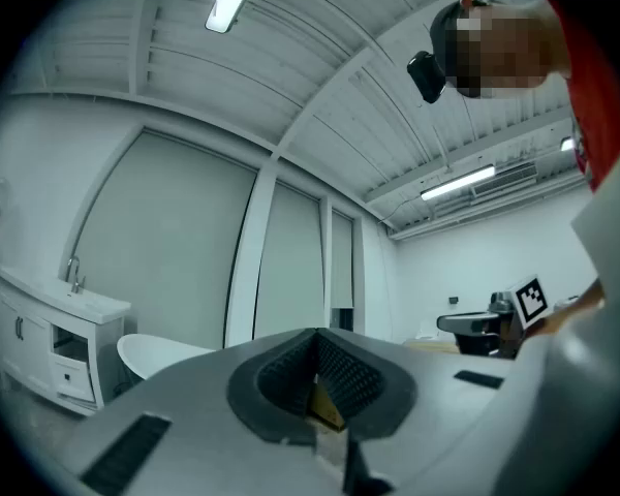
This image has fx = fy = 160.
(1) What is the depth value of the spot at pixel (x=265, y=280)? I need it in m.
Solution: Roughly 1.542 m from the viewpoint.
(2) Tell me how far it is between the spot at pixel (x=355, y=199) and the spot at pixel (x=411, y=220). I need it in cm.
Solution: Around 159.5 cm.
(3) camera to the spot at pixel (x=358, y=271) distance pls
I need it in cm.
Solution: 241.6 cm or so.
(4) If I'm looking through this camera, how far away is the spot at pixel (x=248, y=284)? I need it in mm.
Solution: Roughly 1337 mm.
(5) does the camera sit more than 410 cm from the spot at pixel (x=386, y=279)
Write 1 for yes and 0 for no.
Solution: 0
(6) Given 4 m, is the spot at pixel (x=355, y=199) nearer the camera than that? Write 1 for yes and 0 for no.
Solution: 1
